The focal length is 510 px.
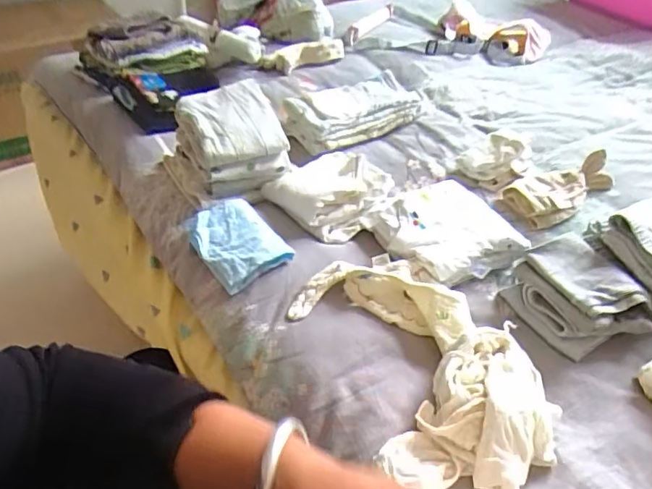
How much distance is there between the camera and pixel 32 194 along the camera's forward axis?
6.363ft

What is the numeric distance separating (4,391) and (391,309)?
0.363 meters

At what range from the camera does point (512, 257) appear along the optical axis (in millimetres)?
638

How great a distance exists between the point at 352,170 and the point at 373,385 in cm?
32.5

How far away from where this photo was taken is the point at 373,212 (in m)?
0.689

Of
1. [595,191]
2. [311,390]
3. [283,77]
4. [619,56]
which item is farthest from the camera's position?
[619,56]

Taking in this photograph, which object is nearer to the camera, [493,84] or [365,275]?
[365,275]

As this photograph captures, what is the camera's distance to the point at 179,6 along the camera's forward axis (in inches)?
53.77

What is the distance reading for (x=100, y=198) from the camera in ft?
2.658

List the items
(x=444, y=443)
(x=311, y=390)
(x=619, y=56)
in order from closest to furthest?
(x=444, y=443) → (x=311, y=390) → (x=619, y=56)

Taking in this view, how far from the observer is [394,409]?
1.596ft

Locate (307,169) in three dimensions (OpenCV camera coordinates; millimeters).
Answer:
(-26, -109, 746)

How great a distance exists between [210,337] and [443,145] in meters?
0.496

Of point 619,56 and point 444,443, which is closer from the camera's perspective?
point 444,443

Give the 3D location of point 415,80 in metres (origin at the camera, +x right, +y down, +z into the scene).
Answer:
(0.192, -0.350, 1.079)

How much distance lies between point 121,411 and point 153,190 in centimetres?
47.3

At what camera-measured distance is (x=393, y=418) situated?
481 millimetres

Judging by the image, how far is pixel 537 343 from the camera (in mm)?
579

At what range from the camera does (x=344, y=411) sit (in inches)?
19.32

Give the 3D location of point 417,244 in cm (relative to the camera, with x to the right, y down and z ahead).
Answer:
(11.2, 0.1, 61.3)

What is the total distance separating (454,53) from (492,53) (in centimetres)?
18.4

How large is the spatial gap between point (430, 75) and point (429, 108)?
0.568 feet
